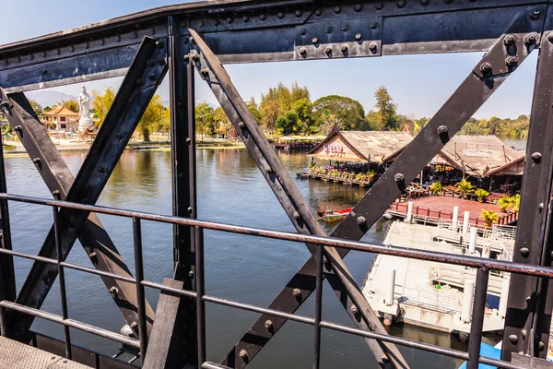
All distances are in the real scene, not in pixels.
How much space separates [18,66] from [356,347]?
1160 cm

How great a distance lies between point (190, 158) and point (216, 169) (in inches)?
1709

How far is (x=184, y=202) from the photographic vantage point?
2480 millimetres

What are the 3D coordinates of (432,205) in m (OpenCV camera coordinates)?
(10.16, 1.35, 25.92)

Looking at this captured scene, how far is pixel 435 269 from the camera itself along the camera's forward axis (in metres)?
14.7

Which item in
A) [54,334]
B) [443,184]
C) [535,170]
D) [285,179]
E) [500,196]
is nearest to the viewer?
[535,170]

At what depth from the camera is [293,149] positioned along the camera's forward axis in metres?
77.6

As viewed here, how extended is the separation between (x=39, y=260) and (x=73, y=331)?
42.0ft

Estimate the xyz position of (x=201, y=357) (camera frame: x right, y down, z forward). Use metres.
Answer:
(-0.41, 0.94, 2.16)

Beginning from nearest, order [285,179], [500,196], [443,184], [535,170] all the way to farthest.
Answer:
[535,170], [285,179], [500,196], [443,184]

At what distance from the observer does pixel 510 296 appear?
1811 millimetres

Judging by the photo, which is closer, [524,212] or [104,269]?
[524,212]

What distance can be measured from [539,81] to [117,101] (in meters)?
2.15

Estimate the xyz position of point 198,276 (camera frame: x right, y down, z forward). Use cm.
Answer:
(-40, 48, 207)

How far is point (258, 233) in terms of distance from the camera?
178 cm

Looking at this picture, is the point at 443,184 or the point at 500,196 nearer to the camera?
the point at 500,196

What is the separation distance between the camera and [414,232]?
2091 centimetres

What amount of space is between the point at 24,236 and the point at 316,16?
22.3 meters

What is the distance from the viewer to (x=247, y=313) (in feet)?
46.8

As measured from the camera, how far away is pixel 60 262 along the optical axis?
8.00 ft

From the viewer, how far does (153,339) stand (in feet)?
7.38

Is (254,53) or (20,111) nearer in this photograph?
(254,53)

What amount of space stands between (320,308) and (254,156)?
0.85m
